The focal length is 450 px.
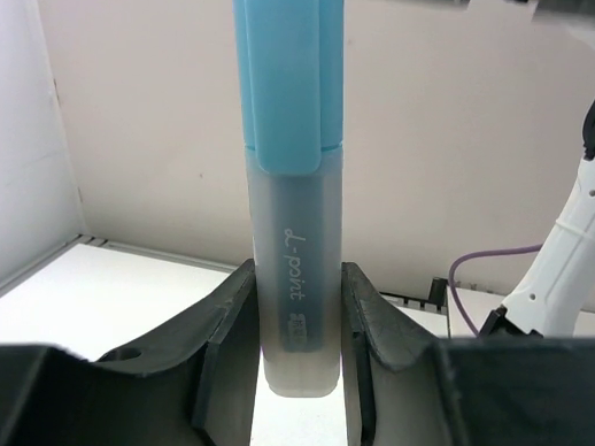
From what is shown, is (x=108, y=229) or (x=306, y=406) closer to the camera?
(x=306, y=406)

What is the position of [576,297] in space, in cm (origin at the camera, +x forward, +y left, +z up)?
(43.3, -27.8, -7.4)

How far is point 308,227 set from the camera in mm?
115

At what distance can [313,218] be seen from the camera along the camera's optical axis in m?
0.114

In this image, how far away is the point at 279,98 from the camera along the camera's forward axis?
0.100 metres

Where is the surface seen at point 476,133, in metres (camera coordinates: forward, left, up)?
(0.701, -0.285, 0.142)

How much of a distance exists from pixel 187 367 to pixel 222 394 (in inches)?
0.89

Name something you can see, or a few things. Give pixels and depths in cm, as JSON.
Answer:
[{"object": "marker", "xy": [288, 169], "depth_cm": 10.7}]

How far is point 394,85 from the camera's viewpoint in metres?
0.700

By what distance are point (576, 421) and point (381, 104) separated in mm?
727

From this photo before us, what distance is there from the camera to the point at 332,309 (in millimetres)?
128

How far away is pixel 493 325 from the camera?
0.481 m

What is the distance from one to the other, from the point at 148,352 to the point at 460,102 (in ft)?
2.307

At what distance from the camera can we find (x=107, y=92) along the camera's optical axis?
813mm

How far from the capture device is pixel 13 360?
3.5 centimetres

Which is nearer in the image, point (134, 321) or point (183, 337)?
point (183, 337)

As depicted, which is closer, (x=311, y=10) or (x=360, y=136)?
(x=311, y=10)

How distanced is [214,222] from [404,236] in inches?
14.29
